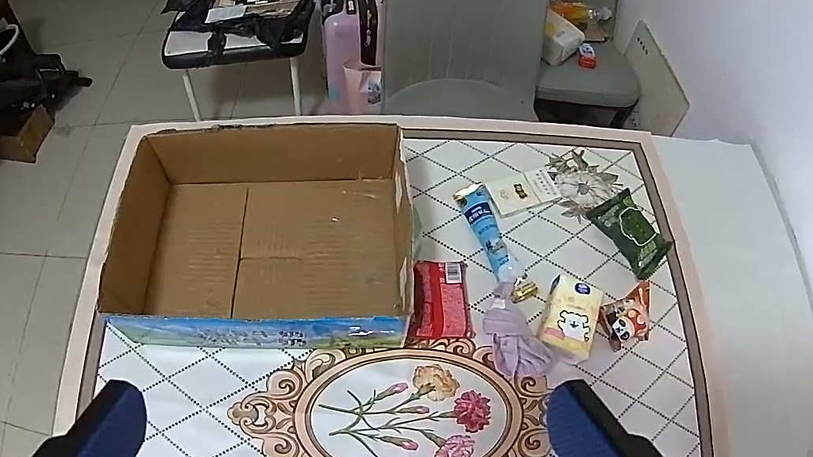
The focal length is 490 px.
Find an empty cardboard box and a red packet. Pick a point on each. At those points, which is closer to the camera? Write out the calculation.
Empty cardboard box: pixel (255, 240), depth ~ 64.3 cm
Red packet: pixel (441, 300), depth ~ 58.0 cm
Depths: 58.0 < 64.3
Answer: red packet
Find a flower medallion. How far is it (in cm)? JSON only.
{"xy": [406, 423], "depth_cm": 52.9}
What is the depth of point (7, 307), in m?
1.389
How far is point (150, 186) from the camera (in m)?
0.620
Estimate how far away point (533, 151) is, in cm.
71.6
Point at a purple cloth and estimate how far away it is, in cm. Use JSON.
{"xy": [517, 343], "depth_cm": 52.8}
